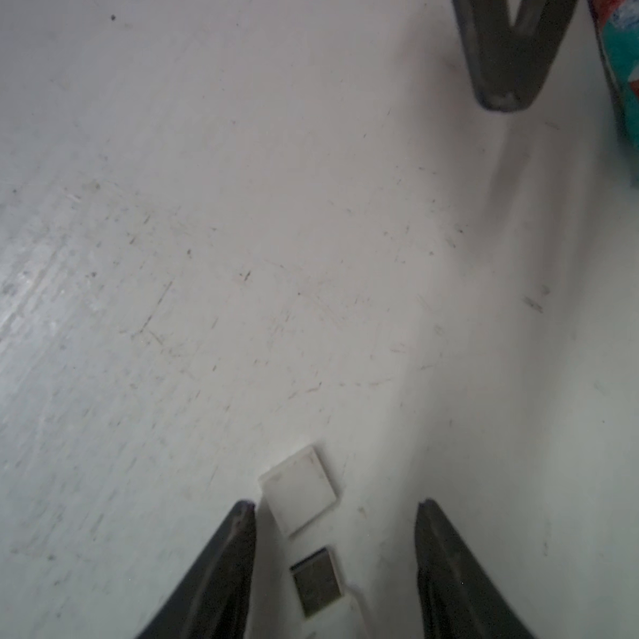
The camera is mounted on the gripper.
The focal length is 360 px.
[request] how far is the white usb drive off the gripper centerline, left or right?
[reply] Left: 0.5 centimetres.
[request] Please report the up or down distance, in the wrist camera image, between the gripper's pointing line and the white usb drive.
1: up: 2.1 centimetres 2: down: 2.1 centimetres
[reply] 2
